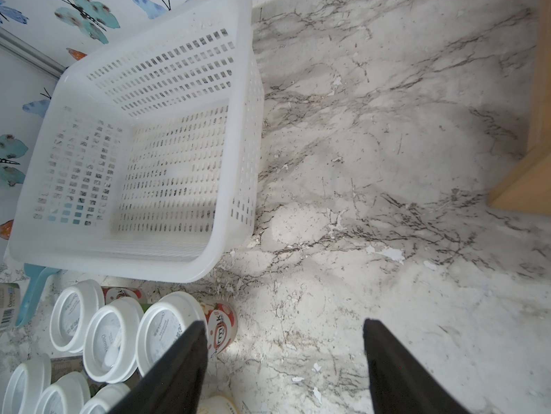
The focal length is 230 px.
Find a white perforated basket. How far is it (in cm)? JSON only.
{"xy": [139, 193], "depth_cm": 37.1}
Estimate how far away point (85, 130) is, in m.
0.358
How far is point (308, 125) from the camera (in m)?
0.277
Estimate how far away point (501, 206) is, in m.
0.182
